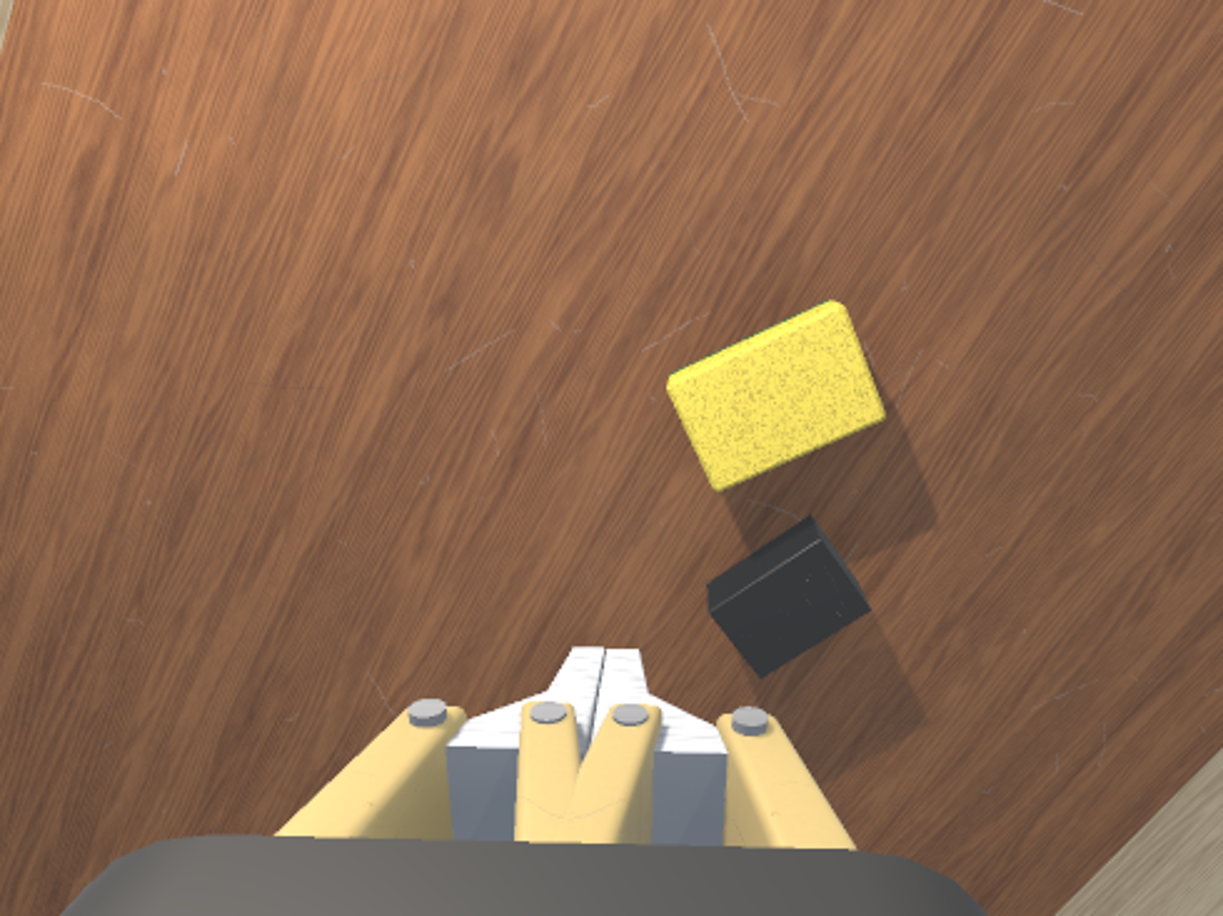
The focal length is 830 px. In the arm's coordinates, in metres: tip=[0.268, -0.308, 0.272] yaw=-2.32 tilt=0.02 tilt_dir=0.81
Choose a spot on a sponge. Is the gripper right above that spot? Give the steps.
Sponge: pixel (777, 395)
Spot straight below the gripper: (669, 383)
Gap right in the image ≈ 0.052 m
Gap up in the image ≈ 0.002 m
Image right, in the arm's axes = (cos(yaw), sin(yaw)) = (cos(-2.32), sin(-2.32)) = (-0.681, -0.732)
Image up, in the arm's axes = (-sin(yaw), cos(yaw)) = (0.732, -0.681)
Move = gap right * image right + gap up * image up = 0.052 * (-0.681, -0.732) + 0.002 * (0.732, -0.681) = (-0.034, -0.039) m
New position = tip + move = (0.268, -0.308) + (-0.034, -0.039) = (0.234, -0.347) m
Distance to move = sqrt((-0.034)^2 + (-0.039)^2) = 0.052 m
Lined up (within 0.02 m)? 0.052 >= 0.02, so no
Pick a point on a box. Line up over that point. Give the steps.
Box: pixel (784, 597)
Spot straight below the gripper: (669, 383)
Gap right in the image ≈ 0.063 m
Gap up in the image ≈ -0.100 m
Image right, in the arm's axes = (cos(yaw), sin(yaw)) = (cos(-2.32), sin(-2.32)) = (-0.681, -0.732)
Image up, in the arm's axes = (-sin(yaw), cos(yaw)) = (0.732, -0.681)
Move = gap right * image right + gap up * image up = 0.063 * (-0.681, -0.732) + (-0.100) * (0.732, -0.681) = (-0.116, 0.022) m
New position = tip + move = (0.268, -0.308) + (-0.116, 0.022) = (0.152, -0.286) m
Distance to move = sqrt((-0.116)^2 + 0.022^2) = 0.118 m
Lined up to begin with (within 0.02 m)? 0.118 >= 0.02, so no
